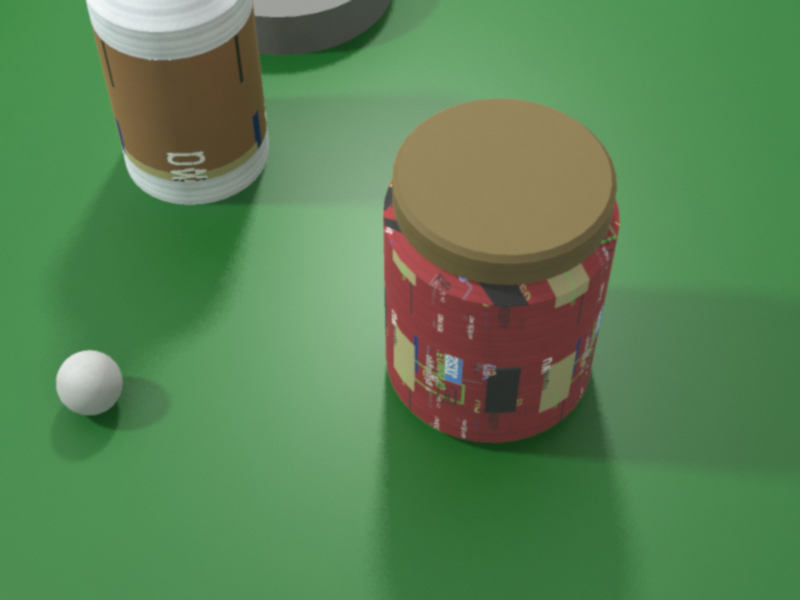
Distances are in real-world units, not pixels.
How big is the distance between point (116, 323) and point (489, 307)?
0.184 meters

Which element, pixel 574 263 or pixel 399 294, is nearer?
pixel 574 263

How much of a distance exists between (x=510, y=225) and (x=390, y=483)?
4.87 inches

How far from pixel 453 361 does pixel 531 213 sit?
65 millimetres

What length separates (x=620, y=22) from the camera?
2.150ft

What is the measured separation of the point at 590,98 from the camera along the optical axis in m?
0.622

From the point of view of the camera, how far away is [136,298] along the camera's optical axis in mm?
549

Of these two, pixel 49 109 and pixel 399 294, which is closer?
pixel 399 294

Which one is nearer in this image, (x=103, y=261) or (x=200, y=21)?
(x=200, y=21)

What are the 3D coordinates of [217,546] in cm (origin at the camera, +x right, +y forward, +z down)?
(-6.7, 47.8, 9.1)

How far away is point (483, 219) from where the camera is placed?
0.426 metres

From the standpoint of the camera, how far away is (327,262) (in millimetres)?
560

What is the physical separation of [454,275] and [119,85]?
18.7cm

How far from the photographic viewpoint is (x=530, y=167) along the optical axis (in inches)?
17.34

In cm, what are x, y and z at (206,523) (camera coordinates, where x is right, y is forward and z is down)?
(-7.2, 48.4, 8.3)

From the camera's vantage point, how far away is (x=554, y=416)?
49.7 cm

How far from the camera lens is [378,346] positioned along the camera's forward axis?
1.749 ft

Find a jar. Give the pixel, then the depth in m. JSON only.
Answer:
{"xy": [496, 266], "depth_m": 0.419}
